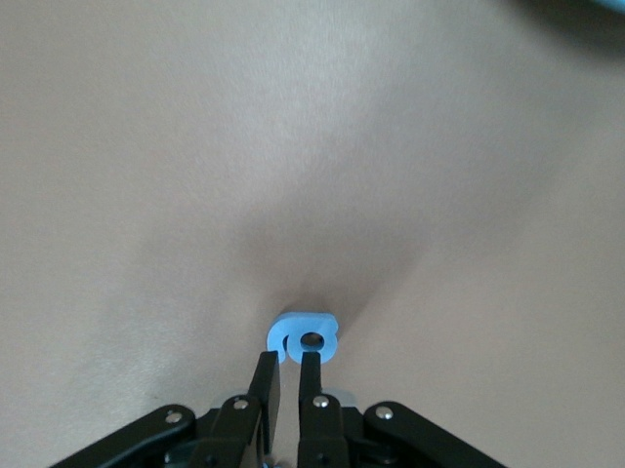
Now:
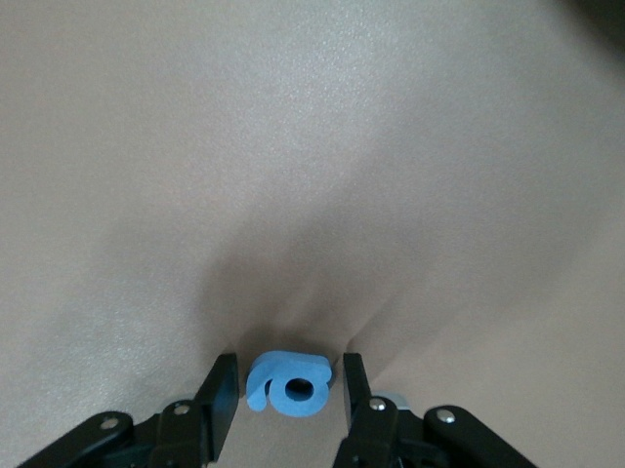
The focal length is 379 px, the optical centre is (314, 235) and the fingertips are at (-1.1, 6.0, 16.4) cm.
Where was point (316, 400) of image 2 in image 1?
[327, 349]
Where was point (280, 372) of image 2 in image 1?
[295, 328]
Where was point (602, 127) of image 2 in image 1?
[548, 94]
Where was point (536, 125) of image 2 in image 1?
[492, 98]
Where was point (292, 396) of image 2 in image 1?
[307, 347]
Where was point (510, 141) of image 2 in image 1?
[470, 115]
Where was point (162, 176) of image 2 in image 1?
[180, 175]
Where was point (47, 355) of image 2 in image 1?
[99, 334]
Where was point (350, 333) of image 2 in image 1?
[351, 292]
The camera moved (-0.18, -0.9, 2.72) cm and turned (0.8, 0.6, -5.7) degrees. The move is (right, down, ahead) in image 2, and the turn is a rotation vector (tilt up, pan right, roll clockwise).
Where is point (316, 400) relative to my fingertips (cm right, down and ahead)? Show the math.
Same point in image 1: (327, 349)
Lens distortion: small
Without the rotation = (327, 349) rotated by (-0.8, -0.6, 5.7) degrees = (311, 355)
Disparity in y = 355 - 400 = -45 px
Pixels from centre = 355 - 235 = 120 px
Depth = (focal length * move down - pixels from centre * move ahead) / disparity = (379 * (-0.9) - 120 * 2.72) / (-45) = (-341.1 - 326.4) / (-45) = -667.5 / (-45) = 14.8 cm
Right of the camera = (x - centre x) * depth / focal length = (316 - 314) * 14.8 / 379 = 0.1 cm
Down from the camera = (y - centre y) * depth / focal length = (400 - 235) * 14.8 / 379 = 6.4 cm
From the fingertips = (right, down, depth) - fingertips = (0.1, 6.4, 14.8) - (-1.1, 6.0, 16.4) = (1.2, 0.4, -1.6) cm
Would the fingertips close on that exact spot? yes
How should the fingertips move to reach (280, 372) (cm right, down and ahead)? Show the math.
Same point in image 1: (295, 328)
Lens distortion: small
Without the rotation = (295, 328) rotated by (-0.8, -0.6, 5.7) degrees = (282, 331)
Disparity in y = 331 - 372 = -41 px
Pixels from centre = 331 - 235 = 96 px
Depth = (focal length * move down - pixels from centre * move ahead) / disparity = (379 * (-0.9) - 96 * 2.72) / (-41) = (-341.1 - 261.12) / (-41) = -602.22 / (-41) = 14.7 cm
Right of the camera = (x - centre x) * depth / focal length = (280 - 314) * 14.7 / 379 = -1.3 cm
Down from the camera = (y - centre y) * depth / focal length = (372 - 235) * 14.7 / 379 = 5.3 cm
From the fingertips = (right, down, depth) - fingertips = (-1.3, 5.3, 14.7) - (-1.1, 6.0, 16.4) = (-0.2, -0.7, -1.7) cm
Would the fingertips close on that exact spot? yes
